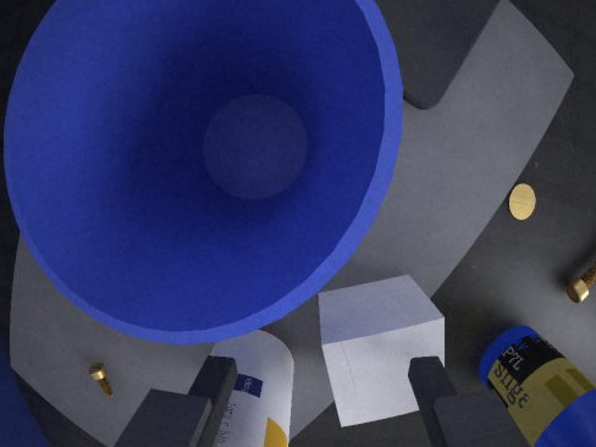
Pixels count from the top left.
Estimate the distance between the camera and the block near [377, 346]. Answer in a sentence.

The distance between the camera and the block near [377, 346] comes out to 118 mm.

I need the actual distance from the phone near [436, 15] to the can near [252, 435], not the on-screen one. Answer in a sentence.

The distance of the phone near [436, 15] from the can near [252, 435] is about 222 mm.

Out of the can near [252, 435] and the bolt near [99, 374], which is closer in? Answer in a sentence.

Comparing how far the can near [252, 435] and the bolt near [99, 374] are from the camera, the nearer is the can.

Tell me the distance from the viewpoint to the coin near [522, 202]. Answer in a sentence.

Along the camera's viewing axis, the coin near [522, 202] is 155 mm out.

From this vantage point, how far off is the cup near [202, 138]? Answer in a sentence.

The cup near [202, 138] sits 152 mm from the camera.

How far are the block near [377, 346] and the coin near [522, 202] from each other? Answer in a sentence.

A string stretched from the block near [377, 346] to the coin near [522, 202] would measure 131 mm.

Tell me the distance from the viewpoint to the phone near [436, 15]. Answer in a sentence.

In camera coordinates, the phone near [436, 15] has a depth of 130 mm.

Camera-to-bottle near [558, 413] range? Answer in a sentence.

The depth of the bottle near [558, 413] is 95 mm.

